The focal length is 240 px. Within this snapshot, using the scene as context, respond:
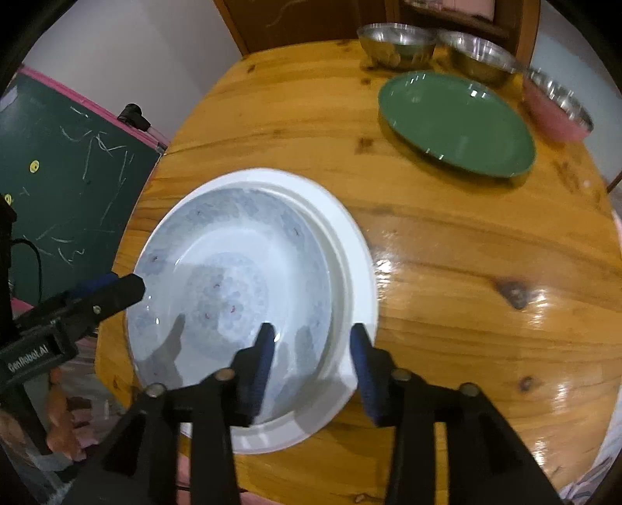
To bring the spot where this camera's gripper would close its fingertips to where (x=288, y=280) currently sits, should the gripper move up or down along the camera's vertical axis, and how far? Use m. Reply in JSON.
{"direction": "up", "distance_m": 0.028}

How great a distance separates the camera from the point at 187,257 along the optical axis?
0.183 m

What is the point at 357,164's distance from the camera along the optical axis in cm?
18.9

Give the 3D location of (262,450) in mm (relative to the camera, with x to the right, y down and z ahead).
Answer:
(-32, 120, 119)

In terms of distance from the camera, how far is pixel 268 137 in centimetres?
22.5

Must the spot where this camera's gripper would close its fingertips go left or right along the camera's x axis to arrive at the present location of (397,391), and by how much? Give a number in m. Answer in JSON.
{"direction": "right", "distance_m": 0.028}

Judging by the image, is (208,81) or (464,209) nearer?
(464,209)

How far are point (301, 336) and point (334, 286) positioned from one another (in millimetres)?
38

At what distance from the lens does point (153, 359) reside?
0.494ft

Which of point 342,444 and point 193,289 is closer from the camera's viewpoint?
point 342,444

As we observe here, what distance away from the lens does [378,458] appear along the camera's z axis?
0.386 ft

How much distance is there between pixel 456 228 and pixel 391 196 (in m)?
0.057

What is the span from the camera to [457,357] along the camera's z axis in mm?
128

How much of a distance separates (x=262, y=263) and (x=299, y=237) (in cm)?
3.4

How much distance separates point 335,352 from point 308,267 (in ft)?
0.178

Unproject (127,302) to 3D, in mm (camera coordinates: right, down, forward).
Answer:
(-116, 22, 114)

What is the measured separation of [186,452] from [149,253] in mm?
183

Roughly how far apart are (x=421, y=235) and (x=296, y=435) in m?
0.160

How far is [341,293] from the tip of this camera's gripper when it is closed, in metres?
0.028

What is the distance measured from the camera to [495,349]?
0.122 m

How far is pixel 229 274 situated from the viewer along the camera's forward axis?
170mm

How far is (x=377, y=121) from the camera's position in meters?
0.202

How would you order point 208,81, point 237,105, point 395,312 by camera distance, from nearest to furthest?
point 395,312 → point 237,105 → point 208,81

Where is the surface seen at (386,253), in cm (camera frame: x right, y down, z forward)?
(5.2, -1.0, 16.1)

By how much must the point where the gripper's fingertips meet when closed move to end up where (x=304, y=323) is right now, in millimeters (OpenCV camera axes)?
(-6, -2, 15)

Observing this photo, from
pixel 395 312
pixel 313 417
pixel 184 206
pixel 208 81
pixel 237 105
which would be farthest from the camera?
pixel 208 81

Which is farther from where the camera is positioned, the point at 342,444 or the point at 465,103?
the point at 465,103
